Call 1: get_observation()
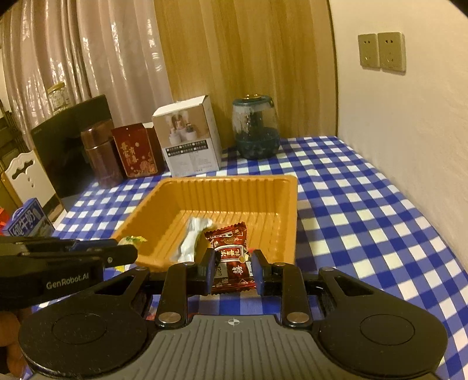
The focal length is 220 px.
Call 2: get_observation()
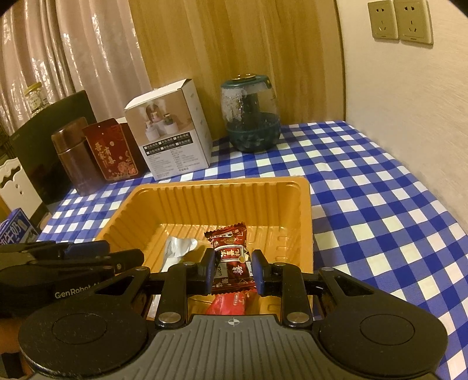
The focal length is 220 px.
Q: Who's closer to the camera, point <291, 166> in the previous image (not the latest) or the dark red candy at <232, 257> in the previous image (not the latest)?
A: dark red candy at <232, 257> in the previous image (not the latest)
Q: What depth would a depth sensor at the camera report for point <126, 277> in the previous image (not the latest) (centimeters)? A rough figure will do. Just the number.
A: 8
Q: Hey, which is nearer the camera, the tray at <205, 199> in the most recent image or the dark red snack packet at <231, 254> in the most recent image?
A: dark red snack packet
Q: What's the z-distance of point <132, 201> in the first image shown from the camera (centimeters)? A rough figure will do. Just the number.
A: 51
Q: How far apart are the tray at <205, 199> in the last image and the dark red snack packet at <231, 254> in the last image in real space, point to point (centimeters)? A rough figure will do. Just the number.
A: 18
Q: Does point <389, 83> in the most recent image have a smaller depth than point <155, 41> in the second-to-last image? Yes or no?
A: yes
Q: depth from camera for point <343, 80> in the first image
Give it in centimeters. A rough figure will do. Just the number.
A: 52
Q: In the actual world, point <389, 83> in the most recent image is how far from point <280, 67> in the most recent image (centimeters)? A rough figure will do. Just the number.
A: 27
